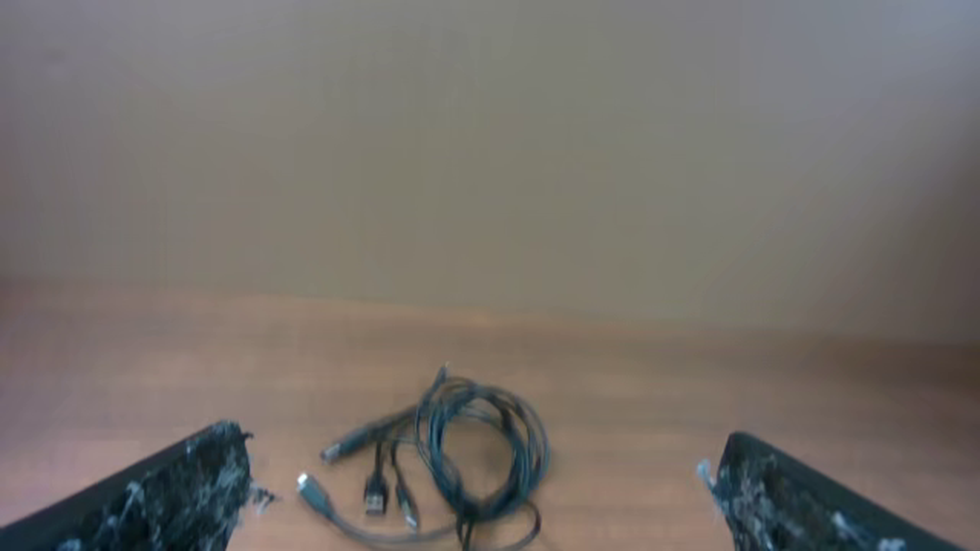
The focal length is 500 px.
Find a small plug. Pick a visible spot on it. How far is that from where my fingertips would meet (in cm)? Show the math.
Where the fingertips would meet: at (485, 452), depth: about 9.5 cm
Small plug: at (375, 489), depth: about 34.4 cm
Ahead = object depth - fingertip depth = 34.4 - 9.5 = 24.9 cm
Right of the fingertips: about -7.9 cm
Down from the fingertips: about 11.4 cm
Straight-line distance = sqrt(ahead^2 + right^2 + down^2) = sqrt(24.9^2 + (-7.9)^2 + 11.4^2) = 28.5 cm
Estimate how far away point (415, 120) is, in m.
0.56
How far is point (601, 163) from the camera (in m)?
0.60
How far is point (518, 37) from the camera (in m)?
0.54
